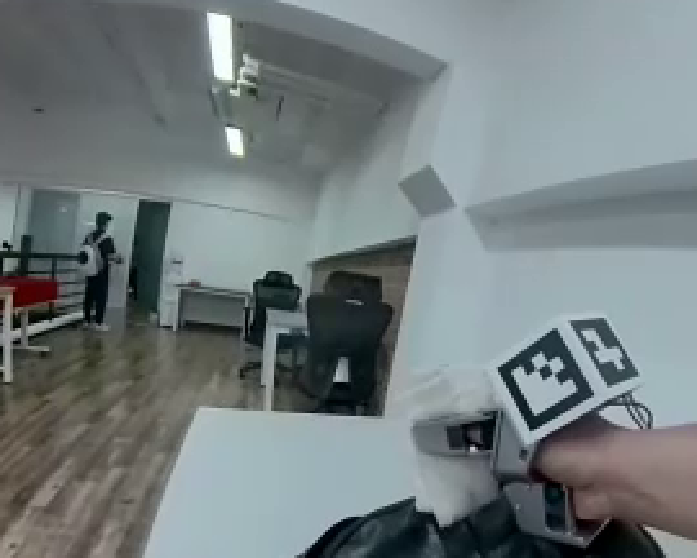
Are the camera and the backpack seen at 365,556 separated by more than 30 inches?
No.
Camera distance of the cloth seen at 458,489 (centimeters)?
Looks like 30.3 centimeters.
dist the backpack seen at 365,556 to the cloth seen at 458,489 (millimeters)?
Straight line: 112 millimeters.
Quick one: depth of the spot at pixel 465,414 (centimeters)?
Close to 29.1 centimeters.
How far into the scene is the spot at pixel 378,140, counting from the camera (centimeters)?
I'd say 390.0 centimeters.
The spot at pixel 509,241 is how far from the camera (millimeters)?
It's about 1546 millimeters away.
